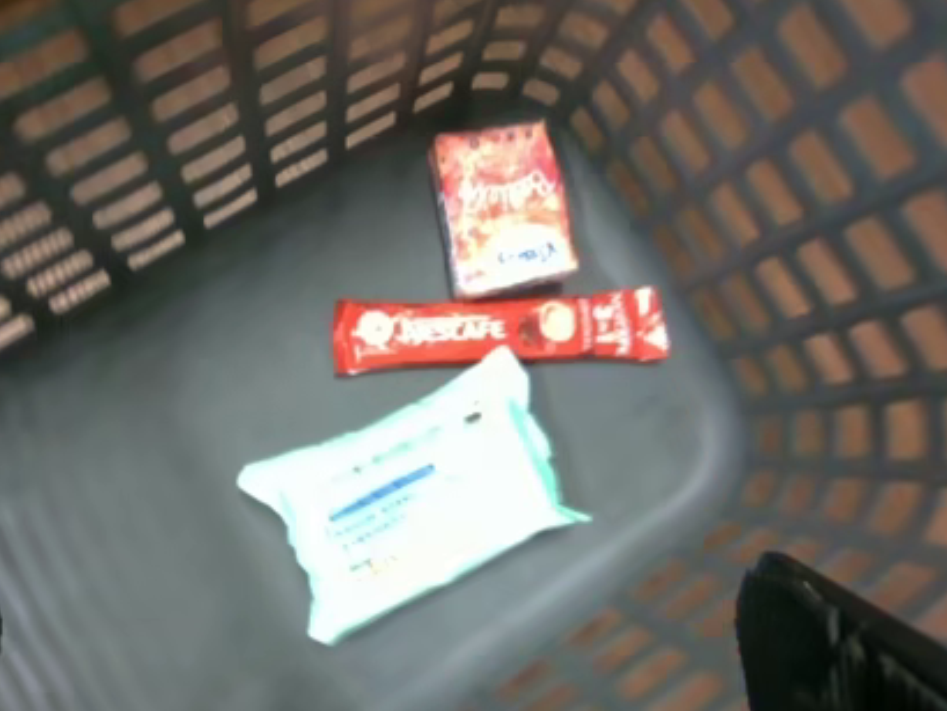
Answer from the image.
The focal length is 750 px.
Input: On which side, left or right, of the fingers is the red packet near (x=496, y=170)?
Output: Right
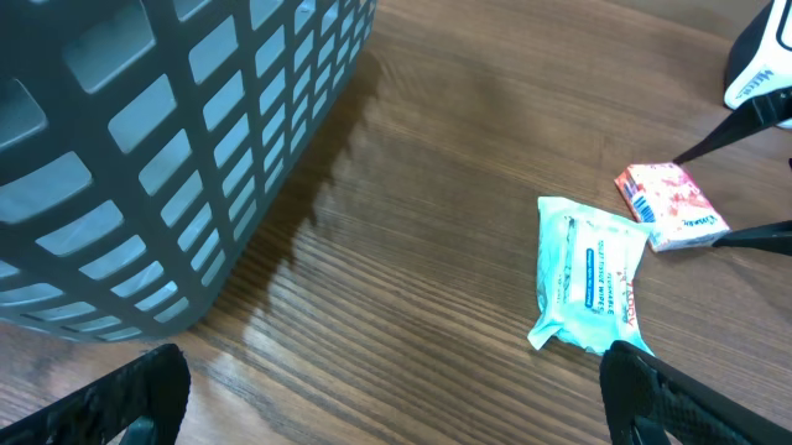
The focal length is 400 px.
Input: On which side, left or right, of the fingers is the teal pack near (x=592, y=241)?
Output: Right
